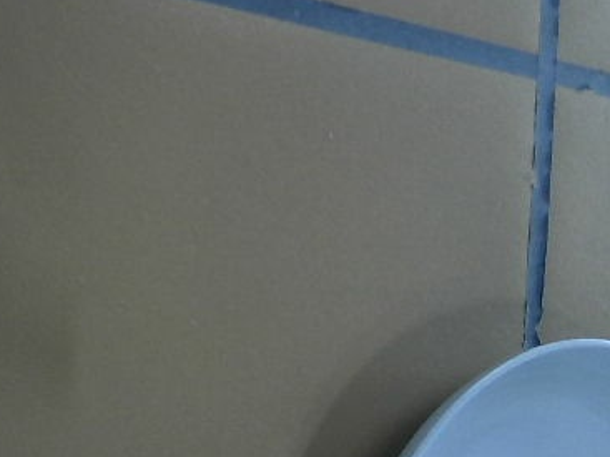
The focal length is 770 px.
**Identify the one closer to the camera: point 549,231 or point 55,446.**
point 55,446

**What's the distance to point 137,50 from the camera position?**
235 millimetres

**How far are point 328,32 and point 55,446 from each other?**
160 millimetres

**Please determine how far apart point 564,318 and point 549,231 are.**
36 millimetres

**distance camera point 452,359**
289 millimetres

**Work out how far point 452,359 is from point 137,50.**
157 millimetres

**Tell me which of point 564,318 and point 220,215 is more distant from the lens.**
point 564,318

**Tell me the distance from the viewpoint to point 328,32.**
268 millimetres

